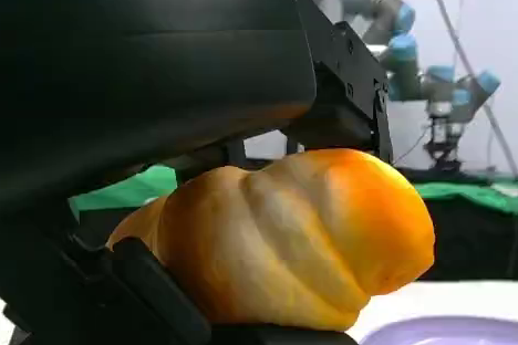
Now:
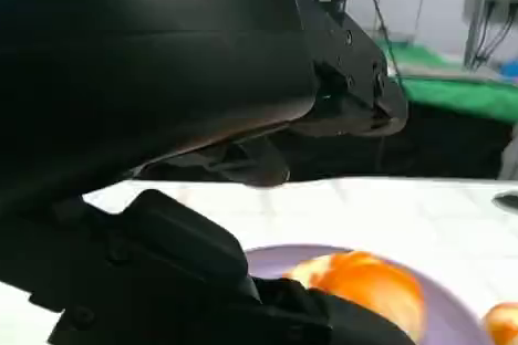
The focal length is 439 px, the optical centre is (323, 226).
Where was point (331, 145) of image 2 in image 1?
[459, 261]
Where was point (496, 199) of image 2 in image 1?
out of view
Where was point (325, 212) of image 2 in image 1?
[477, 305]
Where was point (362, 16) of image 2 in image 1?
[469, 159]
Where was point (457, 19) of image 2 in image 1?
out of view
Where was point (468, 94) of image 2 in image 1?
out of view
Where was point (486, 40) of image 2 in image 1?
out of view
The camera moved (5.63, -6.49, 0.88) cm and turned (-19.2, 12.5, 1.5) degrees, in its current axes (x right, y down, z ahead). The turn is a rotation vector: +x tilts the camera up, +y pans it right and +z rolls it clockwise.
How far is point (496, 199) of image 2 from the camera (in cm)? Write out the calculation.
Match in image 1: out of view, so can't triangulate
Estimated depth ~ 56.9 cm
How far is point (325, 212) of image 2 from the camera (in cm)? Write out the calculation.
Match in image 1: (477, 305)
Lens distortion: small
Corrected for the turn = (477, 305) rotated by (19.2, -12.5, -1.5) degrees = (375, 153)
Parallax in y = 153 - 212 = -59 px
Pixels from centre = 153 - 226 = -73 px
Depth = (focal length * move down - pixels from centre * move ahead) / parallax = (439 * (-6.49) - (-73) * 0.88) / (-59) = (-2849.11 - (-64.24)) / (-59) = -2784.87 / (-59) = 47.2 cm
